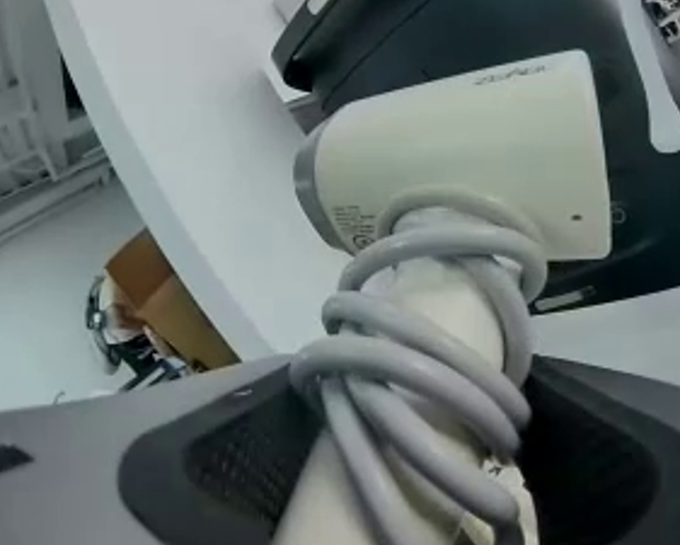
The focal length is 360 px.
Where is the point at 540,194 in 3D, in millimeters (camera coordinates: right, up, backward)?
(53, 19, -85)

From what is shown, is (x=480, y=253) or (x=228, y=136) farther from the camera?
(x=228, y=136)

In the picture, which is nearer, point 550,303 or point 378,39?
point 378,39

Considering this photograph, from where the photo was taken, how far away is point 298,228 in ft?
1.786

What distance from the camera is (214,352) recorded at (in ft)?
5.350

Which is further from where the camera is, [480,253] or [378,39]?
[378,39]

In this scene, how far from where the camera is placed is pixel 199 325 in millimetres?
1602

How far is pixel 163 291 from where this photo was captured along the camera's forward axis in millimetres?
1540

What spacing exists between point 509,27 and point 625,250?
335mm

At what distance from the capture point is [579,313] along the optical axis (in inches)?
14.30

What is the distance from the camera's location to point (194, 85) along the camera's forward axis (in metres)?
0.489

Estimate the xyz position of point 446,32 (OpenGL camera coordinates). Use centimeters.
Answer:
(12.7, 30.3, -38.2)

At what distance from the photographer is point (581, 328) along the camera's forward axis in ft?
1.148

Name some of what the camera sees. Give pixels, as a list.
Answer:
- grey cord [424,381]

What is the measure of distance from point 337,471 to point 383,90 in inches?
20.61

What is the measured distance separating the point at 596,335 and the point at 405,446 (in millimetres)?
359

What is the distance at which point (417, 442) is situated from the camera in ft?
0.238
